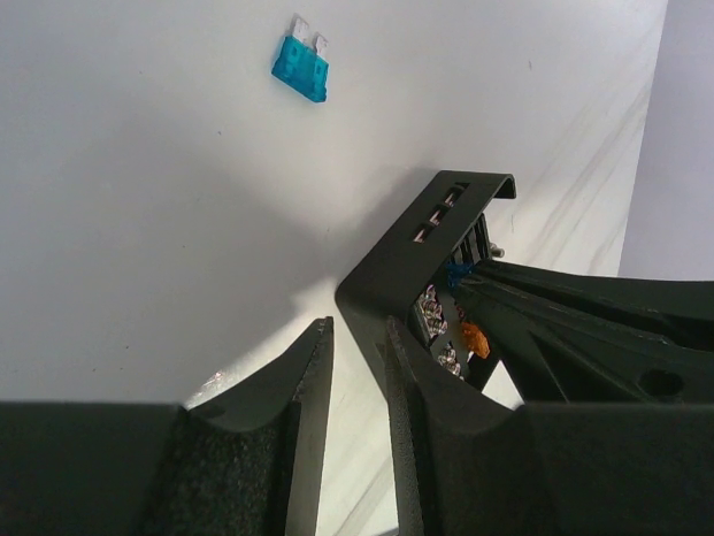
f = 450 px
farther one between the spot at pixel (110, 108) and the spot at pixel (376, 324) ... spot at pixel (376, 324)
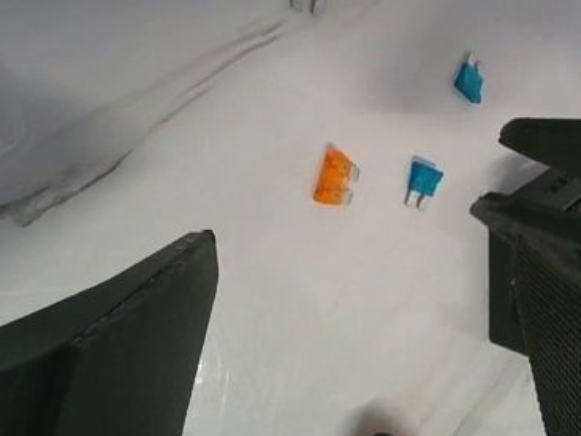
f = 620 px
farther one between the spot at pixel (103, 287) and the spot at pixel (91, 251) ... spot at pixel (91, 251)
